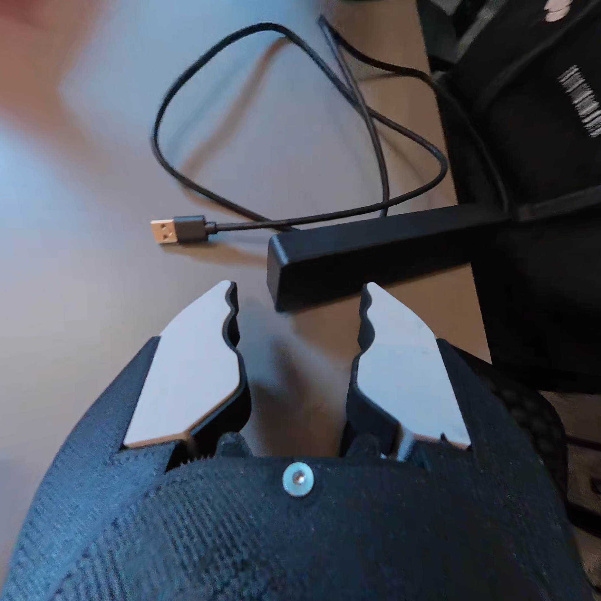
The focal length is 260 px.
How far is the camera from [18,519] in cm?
11.6

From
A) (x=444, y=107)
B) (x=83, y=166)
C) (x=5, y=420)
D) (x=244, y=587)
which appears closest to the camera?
(x=244, y=587)

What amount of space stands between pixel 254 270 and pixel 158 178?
83 mm

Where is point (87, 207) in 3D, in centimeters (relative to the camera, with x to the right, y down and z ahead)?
(-12.2, -5.3, 14.9)

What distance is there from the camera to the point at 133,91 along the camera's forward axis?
0.169 m

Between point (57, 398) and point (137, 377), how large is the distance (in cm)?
9.5

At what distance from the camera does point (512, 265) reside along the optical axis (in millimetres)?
214

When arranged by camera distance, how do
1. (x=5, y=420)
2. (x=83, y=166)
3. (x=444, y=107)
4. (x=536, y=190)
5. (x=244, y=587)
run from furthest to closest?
(x=444, y=107) > (x=536, y=190) > (x=83, y=166) > (x=5, y=420) > (x=244, y=587)

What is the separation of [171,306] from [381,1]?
350 millimetres

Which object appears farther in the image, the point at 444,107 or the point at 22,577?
the point at 444,107

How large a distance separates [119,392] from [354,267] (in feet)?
0.415

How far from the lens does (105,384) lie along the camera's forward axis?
13.5cm

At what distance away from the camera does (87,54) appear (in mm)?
164

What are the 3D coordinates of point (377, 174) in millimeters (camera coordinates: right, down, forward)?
(64, -105, 216)

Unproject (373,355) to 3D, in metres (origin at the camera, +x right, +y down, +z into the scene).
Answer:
(0.023, 0.017, 0.083)

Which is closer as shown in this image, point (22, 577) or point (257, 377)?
point (22, 577)

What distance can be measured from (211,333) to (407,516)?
7.3 centimetres

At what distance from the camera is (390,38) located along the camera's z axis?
0.822 feet

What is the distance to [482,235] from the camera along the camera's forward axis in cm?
19.1

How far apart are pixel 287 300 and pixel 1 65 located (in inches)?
8.33

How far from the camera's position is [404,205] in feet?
0.717

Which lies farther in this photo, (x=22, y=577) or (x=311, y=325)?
(x=311, y=325)

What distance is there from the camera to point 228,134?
0.601ft
